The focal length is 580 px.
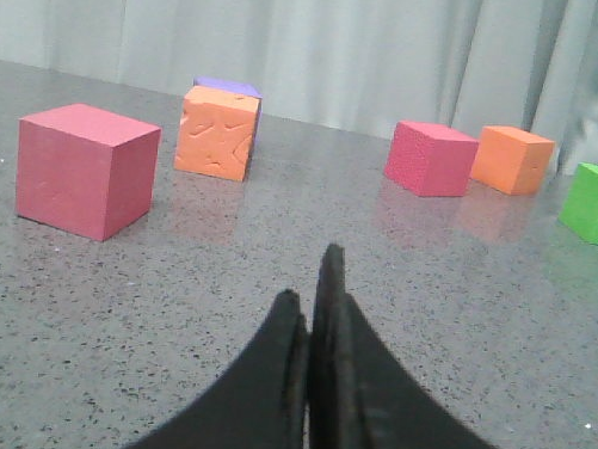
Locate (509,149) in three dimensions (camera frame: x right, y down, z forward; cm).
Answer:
(23.0, -8.2, 63.2)

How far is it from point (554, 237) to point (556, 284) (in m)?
0.117

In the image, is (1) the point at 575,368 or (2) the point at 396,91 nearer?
(1) the point at 575,368

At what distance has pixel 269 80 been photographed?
766 millimetres

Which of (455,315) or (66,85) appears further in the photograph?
(66,85)

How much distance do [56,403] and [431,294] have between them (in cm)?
23.2

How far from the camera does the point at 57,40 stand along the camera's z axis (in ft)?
2.456

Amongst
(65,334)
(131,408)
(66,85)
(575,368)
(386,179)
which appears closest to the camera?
(131,408)

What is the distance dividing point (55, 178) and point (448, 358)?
0.247 meters

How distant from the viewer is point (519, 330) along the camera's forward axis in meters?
0.358

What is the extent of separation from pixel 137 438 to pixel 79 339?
5.9 centimetres

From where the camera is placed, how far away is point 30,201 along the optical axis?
36.3cm

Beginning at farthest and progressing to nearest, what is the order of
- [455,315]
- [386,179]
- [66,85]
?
[66,85]
[386,179]
[455,315]

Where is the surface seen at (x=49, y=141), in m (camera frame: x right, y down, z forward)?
(-0.144, -0.048, 0.345)

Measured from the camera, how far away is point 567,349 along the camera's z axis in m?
0.348

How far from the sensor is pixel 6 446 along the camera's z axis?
21.1 cm

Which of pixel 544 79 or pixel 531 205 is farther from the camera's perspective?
pixel 544 79

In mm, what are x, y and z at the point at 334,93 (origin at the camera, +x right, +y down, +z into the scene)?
(48, -174, 770)

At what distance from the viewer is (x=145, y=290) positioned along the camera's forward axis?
319 mm

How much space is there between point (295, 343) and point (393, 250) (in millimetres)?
337

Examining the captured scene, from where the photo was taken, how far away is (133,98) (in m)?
0.703

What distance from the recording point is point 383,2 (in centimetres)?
72.8

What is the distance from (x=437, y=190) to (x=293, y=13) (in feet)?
1.046
